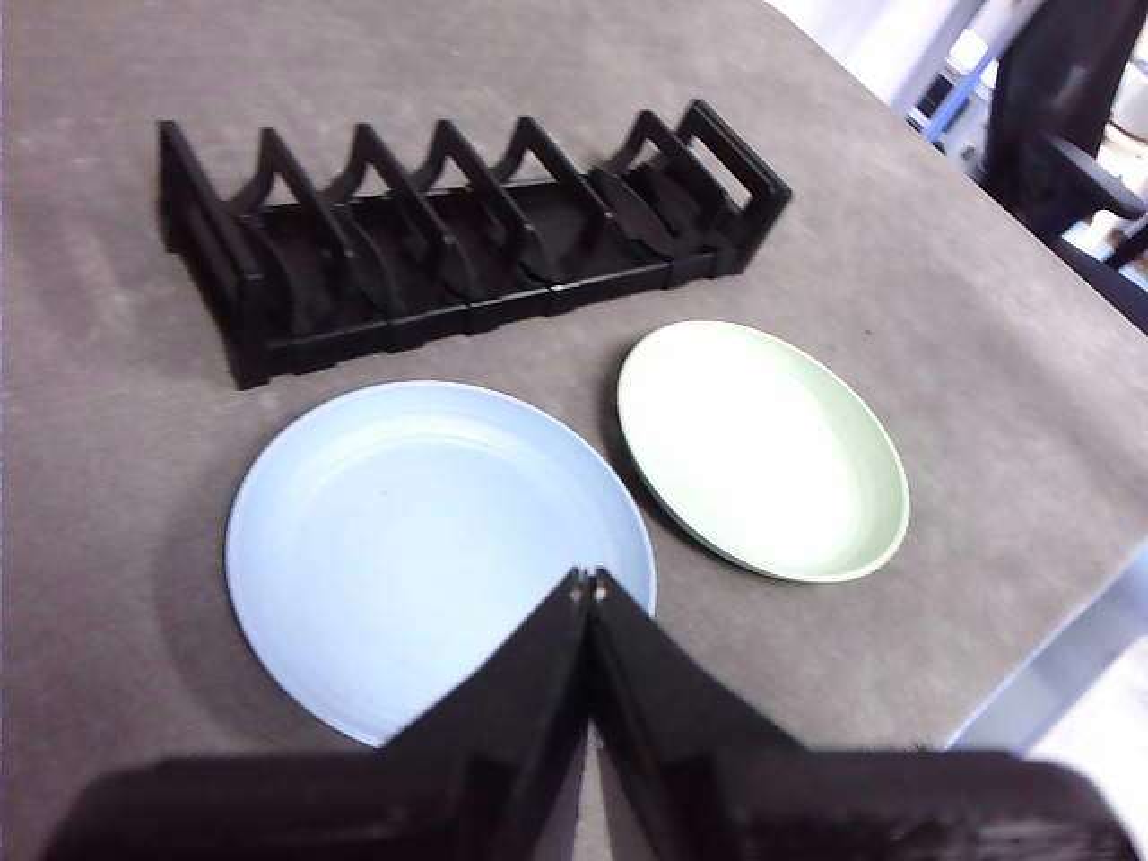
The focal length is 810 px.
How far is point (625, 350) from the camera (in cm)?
54.6
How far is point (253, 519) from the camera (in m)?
0.365
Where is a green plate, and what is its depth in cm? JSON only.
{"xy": [750, 440], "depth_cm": 53.1}
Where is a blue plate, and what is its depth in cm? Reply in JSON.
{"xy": [404, 524], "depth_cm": 40.6}
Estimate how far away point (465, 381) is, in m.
0.479
